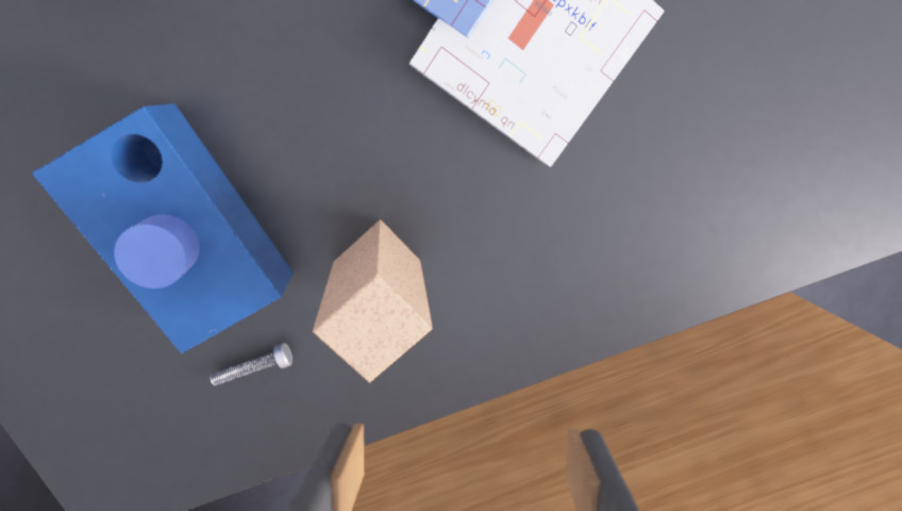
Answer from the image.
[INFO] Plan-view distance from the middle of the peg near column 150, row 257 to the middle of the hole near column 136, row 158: 0.046 metres
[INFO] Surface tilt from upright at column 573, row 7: 90°
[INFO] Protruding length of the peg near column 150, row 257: 0.021 metres
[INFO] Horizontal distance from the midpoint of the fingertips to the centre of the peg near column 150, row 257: 0.133 metres
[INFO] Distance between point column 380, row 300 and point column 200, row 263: 0.114 metres
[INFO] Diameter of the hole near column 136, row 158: 0.024 metres
